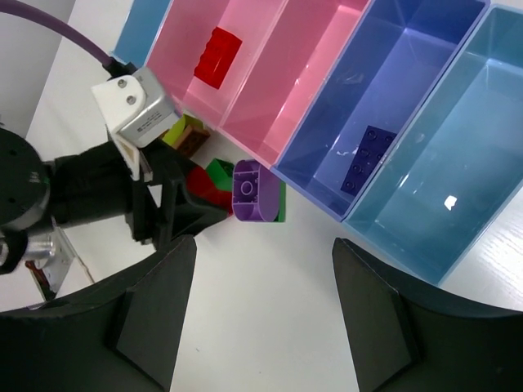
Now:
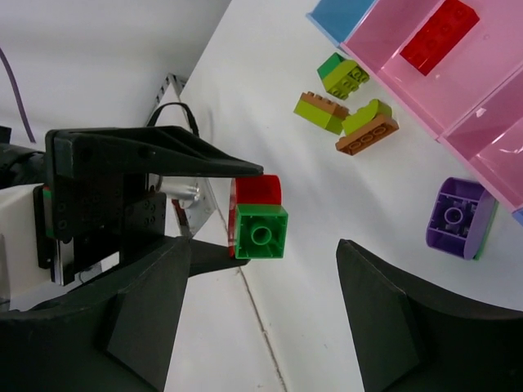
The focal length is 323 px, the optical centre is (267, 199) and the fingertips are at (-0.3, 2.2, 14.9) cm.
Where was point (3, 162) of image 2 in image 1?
out of view
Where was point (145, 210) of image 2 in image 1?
out of view
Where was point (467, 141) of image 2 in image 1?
[245, 129]
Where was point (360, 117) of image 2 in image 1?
[175, 131]
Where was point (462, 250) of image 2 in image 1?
[259, 214]
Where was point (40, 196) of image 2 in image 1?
out of view
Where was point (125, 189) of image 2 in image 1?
out of view
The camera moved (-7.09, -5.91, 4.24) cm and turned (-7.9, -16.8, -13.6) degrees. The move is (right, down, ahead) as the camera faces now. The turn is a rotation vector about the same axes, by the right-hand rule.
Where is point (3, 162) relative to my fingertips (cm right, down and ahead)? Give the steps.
Match in image 1: out of view, so can't triangulate
Depth by eye ≈ 22.0 cm
Right of the camera ≈ -18.3 cm
Down from the camera ≈ -2.6 cm
From the fingertips = (right, down, depth) - fingertips = (-18.3, -2.6, 22.0) - (-0.3, 2.2, 14.9) = (-18.0, -4.8, 7.1) cm
Is that point where the fingertips would close? no
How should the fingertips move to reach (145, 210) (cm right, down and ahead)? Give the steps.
Match in image 1: out of view, so can't triangulate
Depth by eye ≈ 24.1 cm
Right of the camera = (x - centre x) · depth / focal length = (145 - 267) · 24.1 / 323 = -9.1 cm
Down from the camera = (y - centre y) · depth / focal length = (210 - 199) · 24.1 / 323 = 0.8 cm
From the fingertips = (right, down, depth) - fingertips = (-9.1, 0.8, 24.1) - (-0.3, 2.2, 14.9) = (-8.8, -1.4, 9.2) cm
Is that point where the fingertips would close? no
